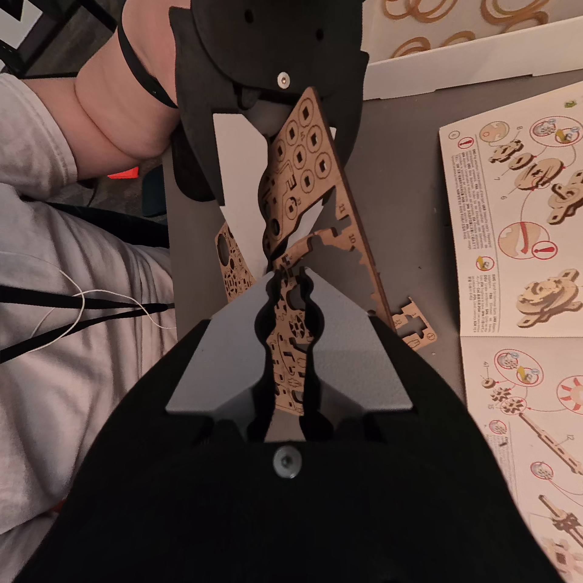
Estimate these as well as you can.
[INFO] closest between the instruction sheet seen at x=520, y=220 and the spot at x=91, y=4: the instruction sheet seen at x=520, y=220
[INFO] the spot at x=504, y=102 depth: 15.9 cm
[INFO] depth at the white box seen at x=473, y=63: 15.1 cm
